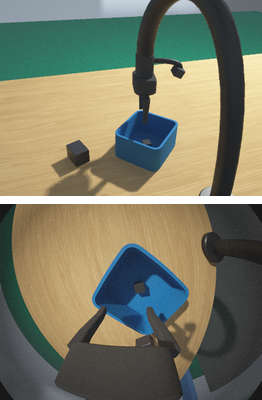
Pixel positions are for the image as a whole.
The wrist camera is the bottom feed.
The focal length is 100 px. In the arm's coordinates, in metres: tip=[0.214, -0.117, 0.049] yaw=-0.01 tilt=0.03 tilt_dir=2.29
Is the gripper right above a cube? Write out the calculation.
Cube: at (139, 287)
Spot straight below the gripper: (129, 289)
Gap right in the image ≈ 0.023 m
Gap up in the image ≈ 0.013 m
Image right, in the arm's axes = (cos(yaw), sin(yaw)) = (cos(-0.01), sin(-0.01)) = (1.000, -0.010)
Image up, in the arm's axes = (-sin(yaw), cos(yaw)) = (0.010, 1.000)
Move = gap right · image right + gap up · image up = 0.023 · (1.000, -0.010) + 0.013 · (0.010, 1.000) = (0.023, 0.013) m
New position = tip + move = (0.214, -0.117) + (0.023, 0.013) = (0.237, -0.104) m
Length of the move = √(0.023² + 0.013²) = 0.026 m
Lined up (within 0.02 m)? 0.026 ≥ 0.02, so no
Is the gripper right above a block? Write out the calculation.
Block: at (145, 341)
Spot straight below the gripper: (129, 289)
Gap right in the image ≈ 0.050 m
Gap up in the image ≈ -0.162 m
Image right, in the arm's axes = (cos(yaw), sin(yaw)) = (cos(-0.01), sin(-0.01)) = (1.000, -0.010)
Image up, in the arm's axes = (-sin(yaw), cos(yaw)) = (0.010, 1.000)
Move = gap right · image right + gap up · image up = 0.050 · (1.000, -0.010) + (-0.162) · (0.010, 1.000) = (0.048, -0.163) m
New position = tip + move = (0.214, -0.117) + (0.048, -0.163) = (0.262, -0.280) m
Length of the move = √(0.048² + (-0.163)²) = 0.170 m
Lined up (within 0.02 m)? 0.170 ≥ 0.02, so no
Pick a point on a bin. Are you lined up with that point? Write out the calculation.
Bin: at (125, 296)
Spot straight below the gripper: (129, 289)
Gap right in the image ≈ -0.010 m
Gap up in the image ≈ -0.017 m
Image right, in the arm's axes = (cos(yaw), sin(yaw)) = (cos(-0.01), sin(-0.01)) = (1.000, -0.010)
Image up, in the arm's axes = (-sin(yaw), cos(yaw)) = (0.010, 1.000)
Move = gap right · image right + gap up · image up = -0.010 · (1.000, -0.010) + (-0.017) · (0.010, 1.000) = (-0.010, -0.017) m
New position = tip + move = (0.214, -0.117) + (-0.010, -0.017) = (0.204, -0.134) m
Length of the move = √((-0.010)² + (-0.017)²) = 0.01972 m
Lined up (within 0.02 m)? 0.01972 < 0.02, so yes
